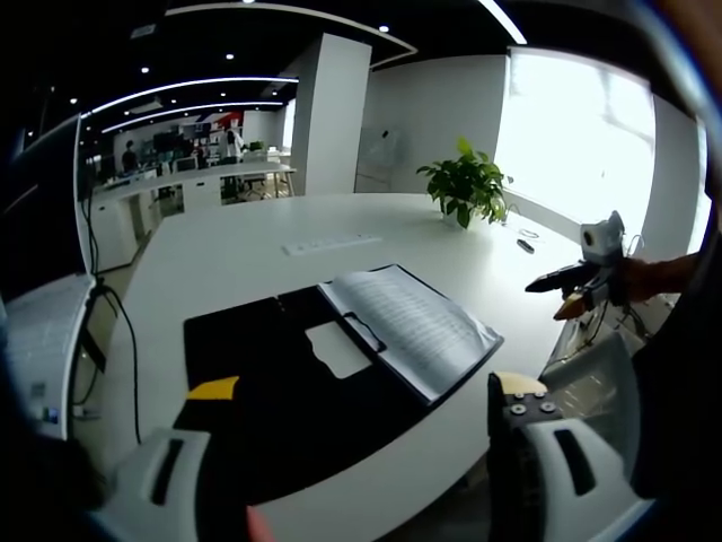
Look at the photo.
does the camera sit more than 0.4 m from the potted plant located at (466,186)
Answer in JSON.
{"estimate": true}
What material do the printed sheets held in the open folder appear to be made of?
White paper
Now find how far the potted plant located at (466,186) is from pixel (325,164). In m, please. Answer in JSON.
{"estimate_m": 2.39}
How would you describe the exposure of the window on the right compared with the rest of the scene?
The window is overexposed and appears almost pure white, whereas the ceiling and the edges of the image are very dark.
Pick the nearer of pixel (482,421) and pixel (325,164). Answer in JSON.
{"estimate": "pixel (482,421)"}
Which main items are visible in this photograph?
The photograph shows an open black folder with printed sheets, a white table, a leafy green plant, a power strip, gripper jaws, a window, a pillar and an office area in the background.
How much extra distance from the camera does pixel (468,149) have compared with pixel (447,449) (m)? Answer in JSON.
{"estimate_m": 0.64}
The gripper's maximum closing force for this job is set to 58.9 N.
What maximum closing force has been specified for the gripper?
The specified maximum closing force is 58.9 N.
